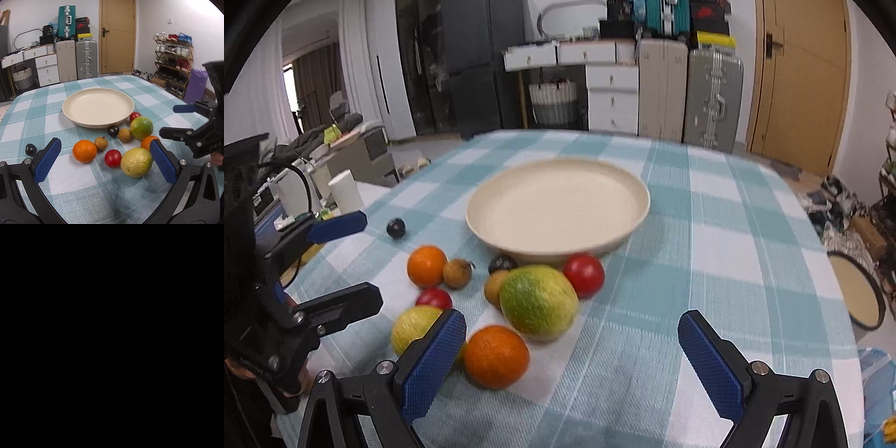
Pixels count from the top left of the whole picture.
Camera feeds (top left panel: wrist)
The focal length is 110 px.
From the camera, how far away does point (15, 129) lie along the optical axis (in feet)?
0.772

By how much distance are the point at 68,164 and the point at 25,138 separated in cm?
16.0

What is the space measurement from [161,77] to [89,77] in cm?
146.3

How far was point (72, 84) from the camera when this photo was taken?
546mm

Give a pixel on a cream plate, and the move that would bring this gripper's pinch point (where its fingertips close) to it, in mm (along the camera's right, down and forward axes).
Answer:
(97, 105), offset (-40, -53, 236)

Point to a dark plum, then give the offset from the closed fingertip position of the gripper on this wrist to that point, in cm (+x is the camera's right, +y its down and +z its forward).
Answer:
[112,131], offset (1.1, 1.7, 11.9)

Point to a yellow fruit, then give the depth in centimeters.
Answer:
(136,162), 15.0 centimeters

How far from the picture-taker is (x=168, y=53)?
1527 mm

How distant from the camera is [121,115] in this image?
0.321 metres

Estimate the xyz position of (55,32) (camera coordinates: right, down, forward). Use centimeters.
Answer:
(-101.6, -145.2, 132.3)

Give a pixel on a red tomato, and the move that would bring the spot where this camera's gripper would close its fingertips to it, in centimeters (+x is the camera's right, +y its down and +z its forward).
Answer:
(112, 158), offset (1.1, 5.5, 4.9)

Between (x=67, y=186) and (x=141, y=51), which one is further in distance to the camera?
(x=141, y=51)

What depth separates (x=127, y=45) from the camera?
245.2 centimetres

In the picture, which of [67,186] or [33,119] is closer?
[67,186]

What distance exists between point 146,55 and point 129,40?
2.081 feet

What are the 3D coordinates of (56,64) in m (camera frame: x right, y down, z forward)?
(-0.993, -0.847, 1.573)

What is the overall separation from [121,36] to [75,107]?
2726 mm

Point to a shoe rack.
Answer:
(173,56)

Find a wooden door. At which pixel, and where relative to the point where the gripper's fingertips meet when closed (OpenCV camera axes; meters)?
[118, 38], offset (0.209, -1.914, 2.104)

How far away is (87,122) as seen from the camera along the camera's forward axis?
29.4 centimetres

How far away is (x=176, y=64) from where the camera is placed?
153.7 cm

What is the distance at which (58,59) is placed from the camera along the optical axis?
60.17 inches

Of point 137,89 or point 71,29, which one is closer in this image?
point 137,89
